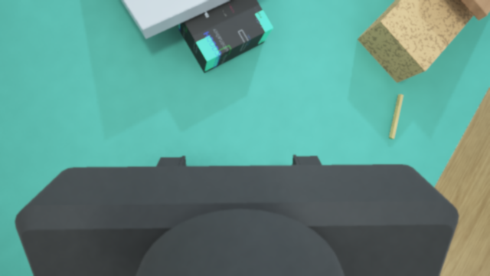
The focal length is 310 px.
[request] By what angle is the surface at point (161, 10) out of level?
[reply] 17°
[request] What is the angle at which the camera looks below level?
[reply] 77°
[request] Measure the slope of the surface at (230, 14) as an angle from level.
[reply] 0°
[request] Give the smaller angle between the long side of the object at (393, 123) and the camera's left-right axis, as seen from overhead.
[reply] 73°
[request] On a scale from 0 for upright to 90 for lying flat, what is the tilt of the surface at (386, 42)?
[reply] 0°
